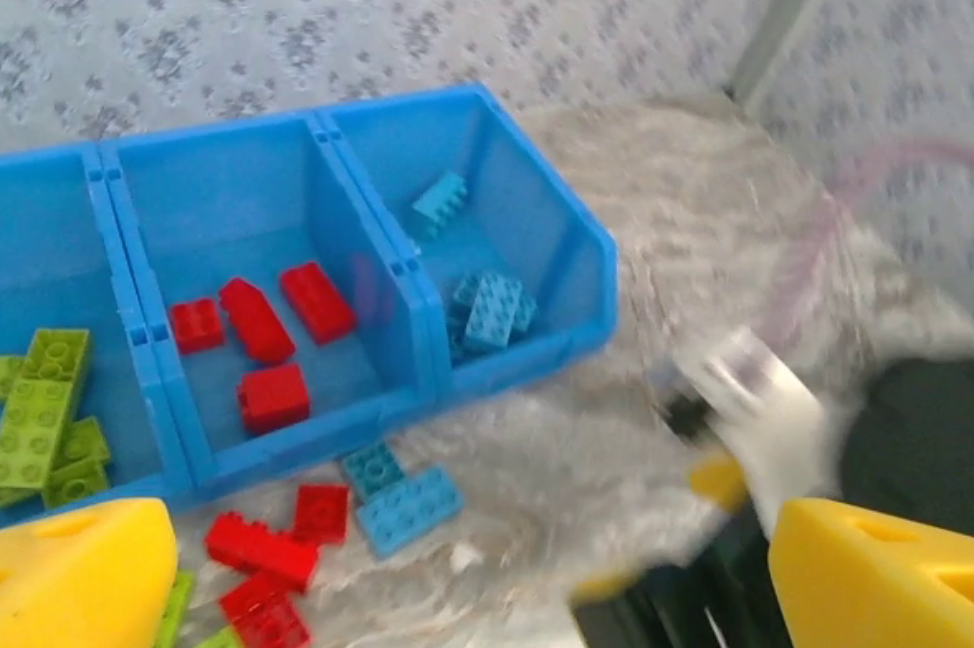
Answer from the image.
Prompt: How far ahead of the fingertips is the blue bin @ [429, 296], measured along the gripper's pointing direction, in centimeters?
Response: That'd be 29.2 cm.

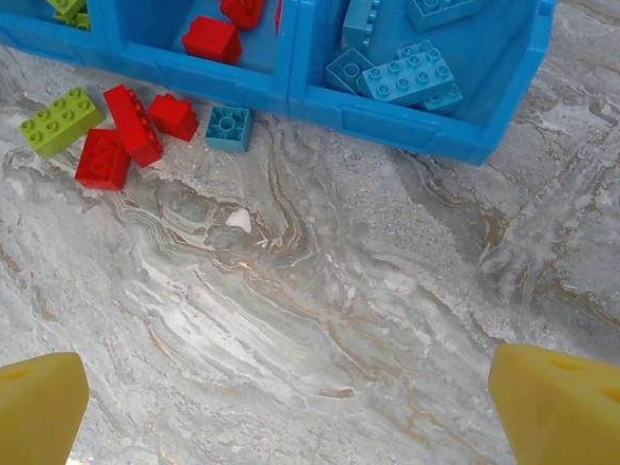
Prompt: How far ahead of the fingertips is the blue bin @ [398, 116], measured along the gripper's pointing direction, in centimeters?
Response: That'd be 22.6 cm.

